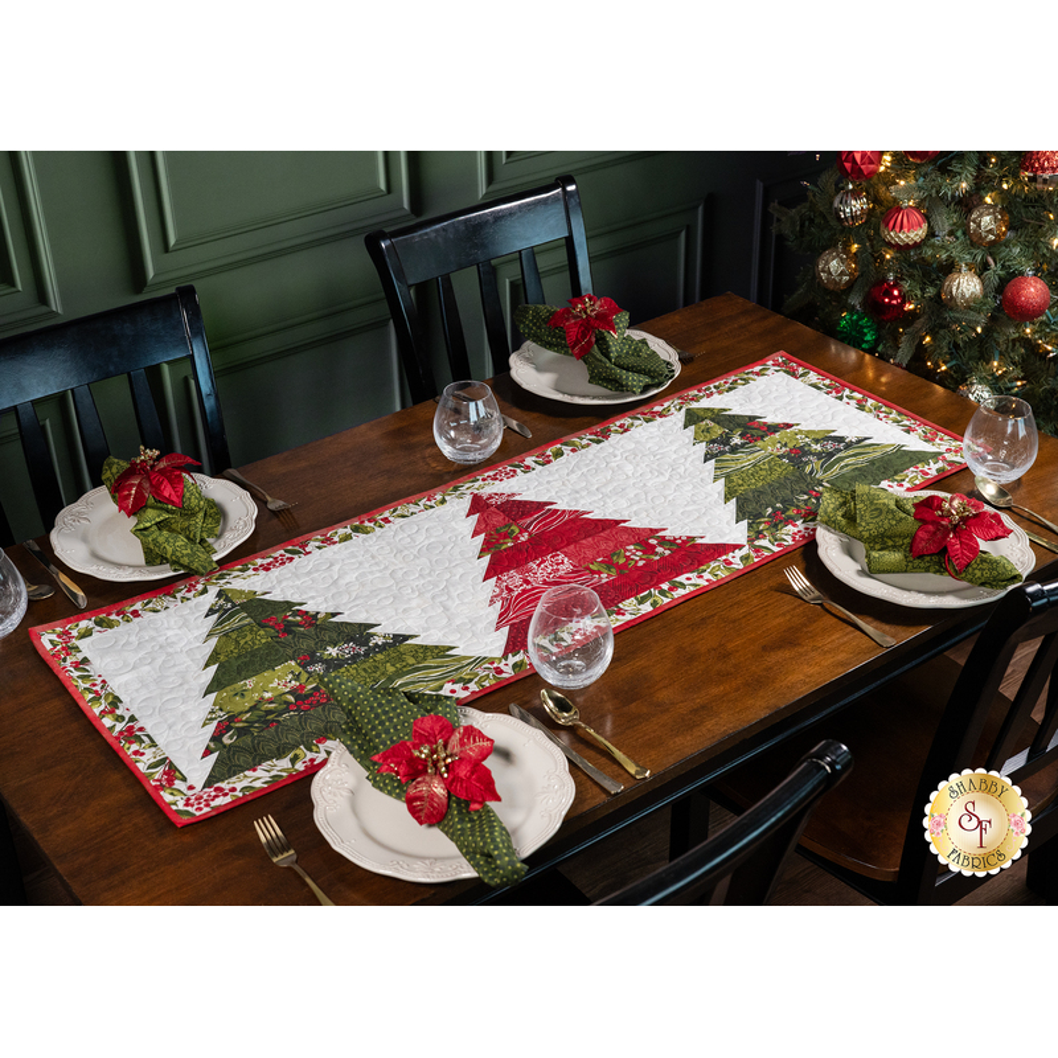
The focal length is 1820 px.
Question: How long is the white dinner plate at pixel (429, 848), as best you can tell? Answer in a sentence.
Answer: My estimate is 0.26 m.

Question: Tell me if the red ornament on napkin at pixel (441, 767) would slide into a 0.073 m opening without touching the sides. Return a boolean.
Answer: false

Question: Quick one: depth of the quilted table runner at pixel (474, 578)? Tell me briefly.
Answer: About 2.16 m from the camera.

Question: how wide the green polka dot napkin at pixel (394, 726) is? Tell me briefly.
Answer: 0.10 m wide.

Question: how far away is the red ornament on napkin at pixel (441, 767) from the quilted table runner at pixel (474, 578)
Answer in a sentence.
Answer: That's roughly 0.41 m.

